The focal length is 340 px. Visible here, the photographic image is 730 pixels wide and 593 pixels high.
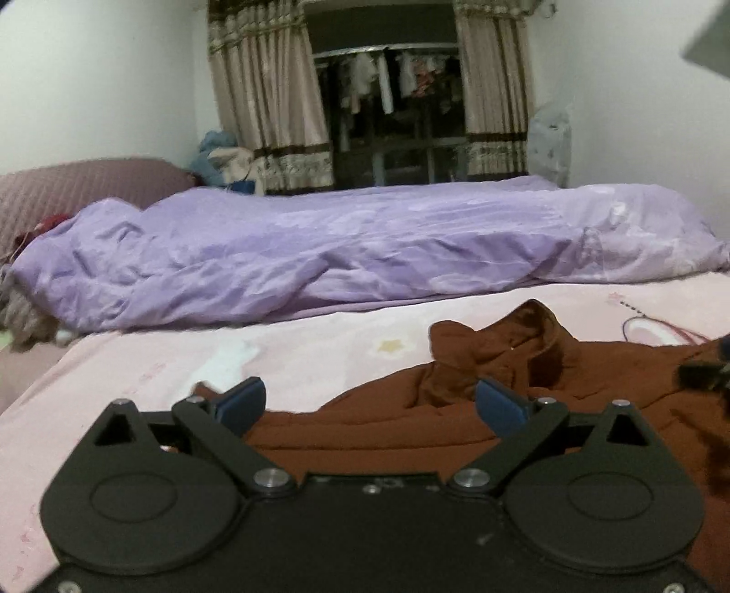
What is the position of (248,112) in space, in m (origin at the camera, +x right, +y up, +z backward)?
(-0.931, 1.368, -2.066)

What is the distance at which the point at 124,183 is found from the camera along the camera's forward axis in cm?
123.1

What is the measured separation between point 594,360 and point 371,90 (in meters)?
2.995

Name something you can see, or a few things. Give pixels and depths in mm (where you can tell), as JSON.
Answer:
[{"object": "purple quilt", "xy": [365, 256], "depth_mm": 548}, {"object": "bed", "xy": [320, 361], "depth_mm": 383}, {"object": "garment", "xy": [456, 424]}]

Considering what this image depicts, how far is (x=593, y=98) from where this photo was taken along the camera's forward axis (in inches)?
59.48

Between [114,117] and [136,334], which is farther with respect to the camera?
[114,117]

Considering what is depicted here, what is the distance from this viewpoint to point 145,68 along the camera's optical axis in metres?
1.459

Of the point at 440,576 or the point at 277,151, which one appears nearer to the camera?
the point at 440,576

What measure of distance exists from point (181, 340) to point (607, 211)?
0.888 m

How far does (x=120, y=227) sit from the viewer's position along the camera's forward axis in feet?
2.360

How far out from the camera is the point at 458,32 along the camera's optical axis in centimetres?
191.6

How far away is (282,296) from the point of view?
498 millimetres

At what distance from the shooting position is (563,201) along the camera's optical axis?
2.228 ft

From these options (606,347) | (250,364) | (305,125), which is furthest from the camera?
(305,125)

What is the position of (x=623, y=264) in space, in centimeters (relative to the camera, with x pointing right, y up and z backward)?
(42.7, 6.2, -47.2)

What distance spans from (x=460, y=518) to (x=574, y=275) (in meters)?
0.544

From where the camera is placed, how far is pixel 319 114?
2.146 meters

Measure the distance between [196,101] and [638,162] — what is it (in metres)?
3.131
